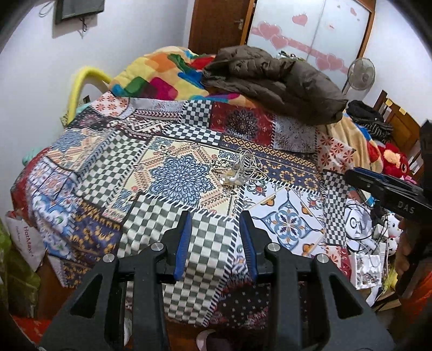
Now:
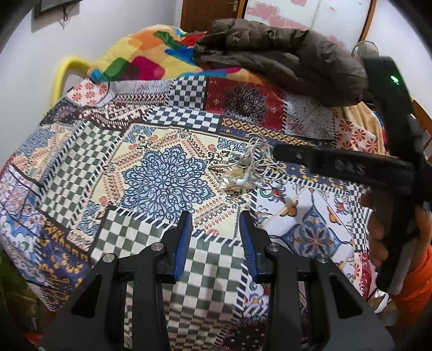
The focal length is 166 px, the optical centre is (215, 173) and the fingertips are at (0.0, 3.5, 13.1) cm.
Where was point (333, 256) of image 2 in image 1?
[304, 238]
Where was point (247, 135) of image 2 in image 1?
[240, 149]
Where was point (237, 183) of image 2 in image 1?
[230, 180]
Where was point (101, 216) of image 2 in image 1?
[133, 198]
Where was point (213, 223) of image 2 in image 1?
[213, 205]
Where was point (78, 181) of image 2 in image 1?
[112, 174]
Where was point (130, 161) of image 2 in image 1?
[155, 163]
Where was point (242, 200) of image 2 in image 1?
[234, 192]
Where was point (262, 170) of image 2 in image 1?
[249, 173]
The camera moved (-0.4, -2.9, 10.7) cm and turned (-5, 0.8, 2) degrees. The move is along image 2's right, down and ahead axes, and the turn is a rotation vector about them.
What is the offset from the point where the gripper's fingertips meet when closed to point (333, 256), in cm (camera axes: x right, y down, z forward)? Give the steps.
Same point in image 1: (304, 238)
Lens distortion: too large to triangulate
Estimated depth ≈ 18.3 cm
Right of the camera ≈ 17.9 cm
Down from the camera ≈ 12.6 cm
From the fingertips = (right, down, depth) − fingertips = (17.9, 12.6, 18.3) − (0.0, 3.5, 13.1) = (17.9, 9.1, 5.2) cm
If I closed now, would that point be between the fingertips? no
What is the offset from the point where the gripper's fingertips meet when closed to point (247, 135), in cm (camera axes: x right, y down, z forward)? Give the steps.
Same point in image 1: (240, 149)
Lens distortion: small
Corrected for the turn = (240, 149) rotated by (5, -0.8, -2) degrees = (237, 133)
Shift in x = 237 − 247 = -10 px
Pixels from centre = 237 − 215 = 22 px
Depth = (focal length × move right − pixels from centre × move ahead) ÷ shift = (166 × (-0.4) − 22 × 10.7) ÷ (-10) = (-66.4 − 235.4) ÷ (-10) = -301.8 ÷ (-10) = 30.2 cm
Right of the camera ≈ 5.9 cm
Down from the camera ≈ -7.1 cm
From the fingertips = (right, down, depth) − fingertips = (5.9, -7.1, 30.2) − (0.0, 3.5, 13.1) = (5.9, -10.6, 17.1) cm
If I closed now, would that point be between the fingertips? no
